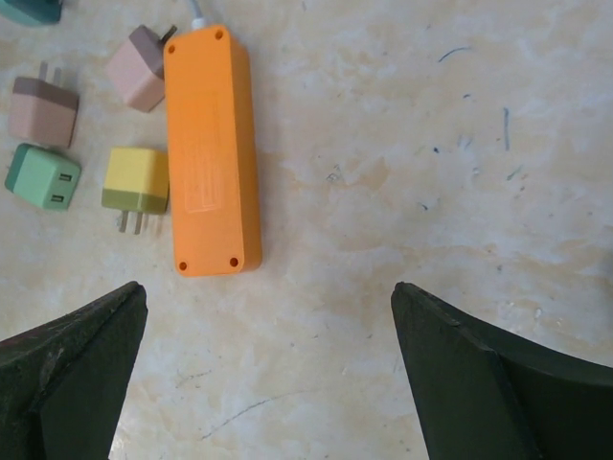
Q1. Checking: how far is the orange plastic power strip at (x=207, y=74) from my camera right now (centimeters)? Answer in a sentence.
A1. The orange plastic power strip at (x=207, y=74) appears at a camera distance of 26.3 cm.

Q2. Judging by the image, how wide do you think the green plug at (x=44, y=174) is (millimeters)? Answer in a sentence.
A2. The estimated width of the green plug at (x=44, y=174) is 50 mm.

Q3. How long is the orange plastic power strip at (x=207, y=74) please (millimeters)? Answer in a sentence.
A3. The longest side of the orange plastic power strip at (x=207, y=74) is approximately 158 mm.

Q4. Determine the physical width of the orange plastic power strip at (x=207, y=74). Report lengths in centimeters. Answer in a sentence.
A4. Side to side, the width of the orange plastic power strip at (x=207, y=74) is about 5.6 cm.

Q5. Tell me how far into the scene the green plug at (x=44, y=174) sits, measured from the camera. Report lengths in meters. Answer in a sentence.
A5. From the lens, the green plug at (x=44, y=174) is about 0.314 m away.

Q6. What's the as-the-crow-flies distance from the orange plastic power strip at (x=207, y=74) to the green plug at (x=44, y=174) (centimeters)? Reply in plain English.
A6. Straight-line distance, the orange plastic power strip at (x=207, y=74) to the green plug at (x=44, y=174): 15.4 cm.

